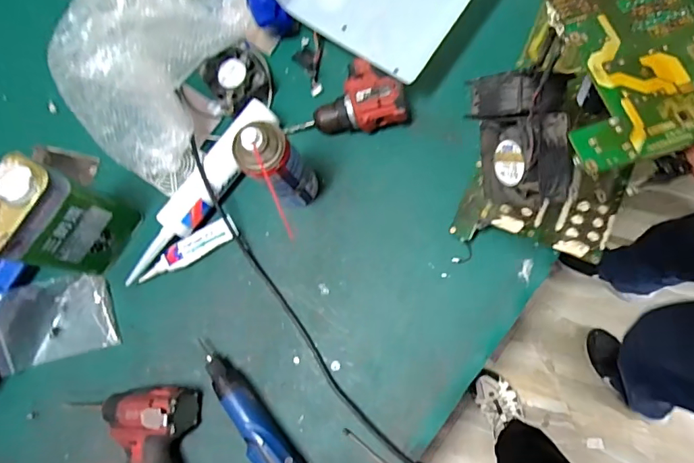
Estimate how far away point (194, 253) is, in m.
0.675
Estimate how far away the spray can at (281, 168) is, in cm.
60.2
